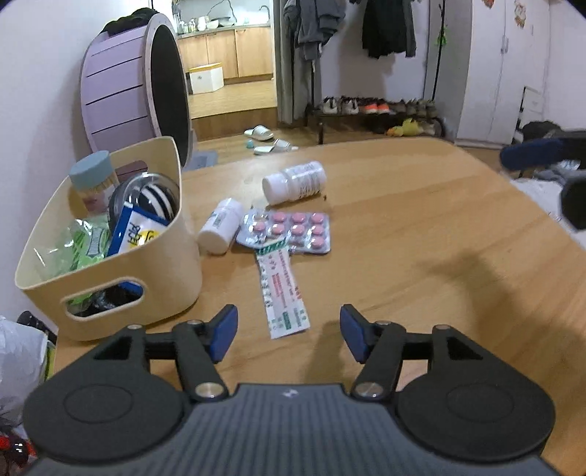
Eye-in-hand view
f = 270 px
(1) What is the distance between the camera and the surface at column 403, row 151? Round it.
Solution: 0.37 m
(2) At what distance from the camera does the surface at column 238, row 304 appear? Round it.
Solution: 0.18 m
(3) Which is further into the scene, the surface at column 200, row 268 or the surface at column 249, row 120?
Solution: the surface at column 249, row 120
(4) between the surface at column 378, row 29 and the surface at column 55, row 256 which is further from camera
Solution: the surface at column 378, row 29
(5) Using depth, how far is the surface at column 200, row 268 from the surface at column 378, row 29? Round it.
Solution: 1.90 m
